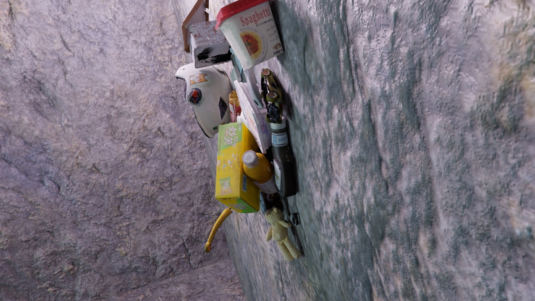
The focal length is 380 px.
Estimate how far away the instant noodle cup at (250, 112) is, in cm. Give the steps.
Edge pixels: (234, 81), (266, 152)
Physical size parallel to the image plane ≈ 19.6 cm
Apparent size = √((266 - 234)² + (152 - 81)²) = 78 px
Depth = focal length · physical size / apparent size = 380 · 19.6 / 78 = 95.5 cm
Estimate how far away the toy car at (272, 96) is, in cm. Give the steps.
Edge pixels: (267, 68), (276, 123)
Physical size parallel to the image plane ≈ 12.6 cm
Apparent size = √((276 - 267)² + (123 - 68)²) = 56 px
Depth = focal length · physical size / apparent size = 380 · 12.6 / 56 = 85.5 cm
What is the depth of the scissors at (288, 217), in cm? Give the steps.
Edge pixels: (282, 197), (296, 244)
Physical size parallel to the image plane ≈ 13.8 cm
Apparent size = √((296 - 282)² + (244 - 197)²) = 49 px
Depth = focal length · physical size / apparent size = 380 · 13.8 / 49 = 107.0 cm
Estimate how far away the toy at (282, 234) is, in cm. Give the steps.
Edge pixels: (270, 209), (288, 261)
Physical size parallel to the image plane ≈ 15.1 cm
Apparent size = √((288 - 270)² + (261 - 209)²) = 55 px
Depth = focal length · physical size / apparent size = 380 · 15.1 / 55 = 104.3 cm
